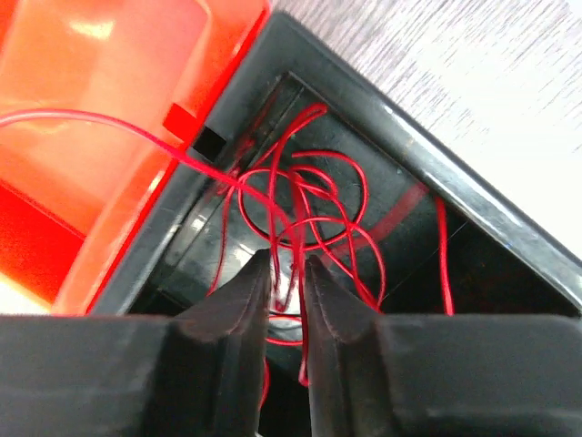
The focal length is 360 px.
1. Tell me how far it is between the point at (530,267) and the point at (326,305). (Unit: centimeters)
5.3 cm
2. From this vantage point, how far off is the point at (170,127) in centimeters?
8.9 cm
3. In this picture, how far from the camera is the point at (457,98) in centimeters?
15.0 cm
4. Tell which is farther away: the point at (466,134) or the point at (326,305).
the point at (466,134)
5. i need the depth for the point at (119,50)
(Unit: centimeters)
15.8 cm
6. So which is further, the point at (524,66) or the point at (530,267)?
the point at (524,66)
